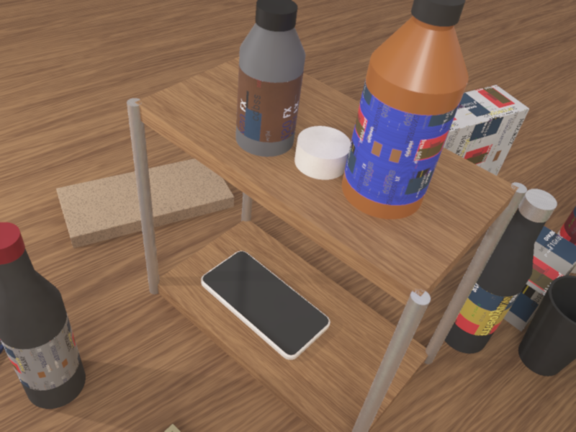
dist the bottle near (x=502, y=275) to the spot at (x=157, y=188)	19 in
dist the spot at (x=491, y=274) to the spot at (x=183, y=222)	16 in
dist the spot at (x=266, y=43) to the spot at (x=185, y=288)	14 in
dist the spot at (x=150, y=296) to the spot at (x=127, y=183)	8 in
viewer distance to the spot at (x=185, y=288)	26 in
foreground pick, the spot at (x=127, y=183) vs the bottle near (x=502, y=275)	The bottle near (x=502, y=275)
